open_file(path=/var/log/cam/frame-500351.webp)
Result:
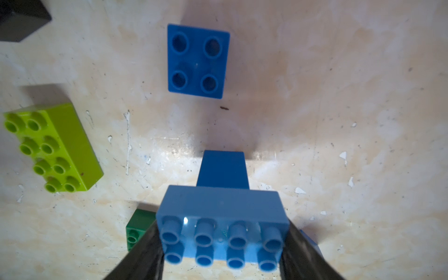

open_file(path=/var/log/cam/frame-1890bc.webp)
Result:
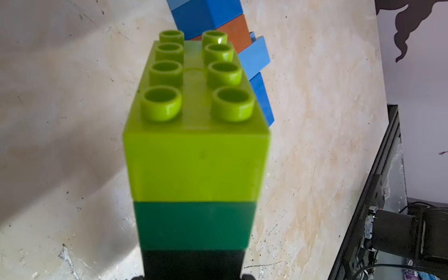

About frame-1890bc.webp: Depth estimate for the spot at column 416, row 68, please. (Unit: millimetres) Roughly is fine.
627 millimeters from the camera.

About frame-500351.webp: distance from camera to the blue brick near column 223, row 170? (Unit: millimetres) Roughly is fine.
Depth: 107 millimeters.

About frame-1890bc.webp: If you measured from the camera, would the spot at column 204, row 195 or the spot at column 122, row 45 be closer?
The spot at column 204, row 195 is nearer.

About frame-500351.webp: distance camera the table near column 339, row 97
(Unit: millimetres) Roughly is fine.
The depth is 105 millimeters.

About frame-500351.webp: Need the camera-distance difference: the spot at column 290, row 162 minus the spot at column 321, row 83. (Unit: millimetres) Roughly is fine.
by 25 millimeters

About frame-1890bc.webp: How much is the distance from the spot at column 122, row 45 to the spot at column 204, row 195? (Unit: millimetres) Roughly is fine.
About 114 millimeters, straight-line.

